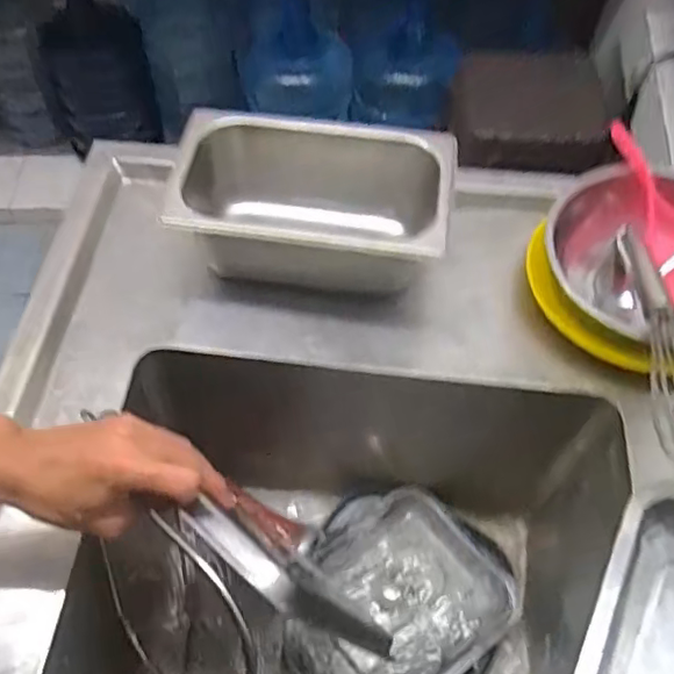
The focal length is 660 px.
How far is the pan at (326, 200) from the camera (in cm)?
65.6
